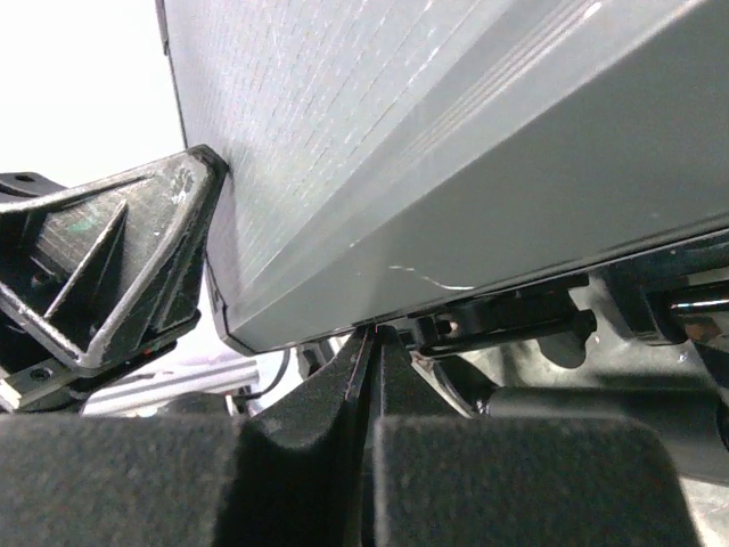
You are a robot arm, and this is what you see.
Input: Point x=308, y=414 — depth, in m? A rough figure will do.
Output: 0.08 m
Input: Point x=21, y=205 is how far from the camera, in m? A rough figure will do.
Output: 0.18 m
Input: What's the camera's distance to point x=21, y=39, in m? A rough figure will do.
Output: 0.40 m
